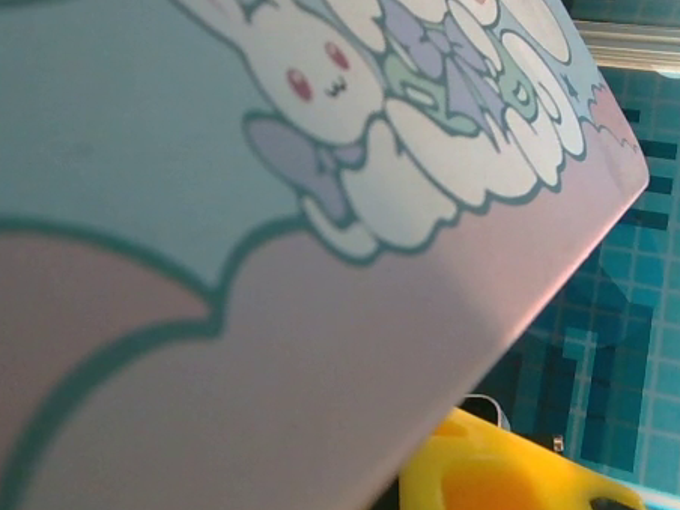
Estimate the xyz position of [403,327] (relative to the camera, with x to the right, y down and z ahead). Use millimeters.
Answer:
(6, 7, 57)

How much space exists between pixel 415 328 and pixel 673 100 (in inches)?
29.82

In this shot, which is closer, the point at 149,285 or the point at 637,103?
the point at 149,285

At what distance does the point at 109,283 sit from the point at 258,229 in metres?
0.013

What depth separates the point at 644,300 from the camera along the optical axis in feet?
2.114

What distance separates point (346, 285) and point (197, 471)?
21 millimetres

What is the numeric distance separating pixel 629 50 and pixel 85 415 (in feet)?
2.591

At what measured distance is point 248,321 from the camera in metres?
0.047

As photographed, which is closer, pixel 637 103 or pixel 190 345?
pixel 190 345

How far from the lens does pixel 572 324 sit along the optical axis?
0.659 m

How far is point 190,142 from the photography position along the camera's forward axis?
0.047 m

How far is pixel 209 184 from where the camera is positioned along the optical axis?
4.8 centimetres

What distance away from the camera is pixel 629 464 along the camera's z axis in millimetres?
615

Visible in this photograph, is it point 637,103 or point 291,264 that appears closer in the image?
point 291,264

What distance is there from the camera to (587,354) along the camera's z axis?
64.8cm

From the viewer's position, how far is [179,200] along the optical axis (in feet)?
0.150

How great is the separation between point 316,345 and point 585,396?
26.15 inches

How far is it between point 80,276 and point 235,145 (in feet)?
0.056

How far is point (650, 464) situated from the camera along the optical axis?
0.610m

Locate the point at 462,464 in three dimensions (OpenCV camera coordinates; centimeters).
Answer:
(1.3, 2.2, 6.2)

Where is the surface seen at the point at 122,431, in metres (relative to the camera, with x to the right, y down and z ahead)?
(-0.014, 0.011, 0.039)
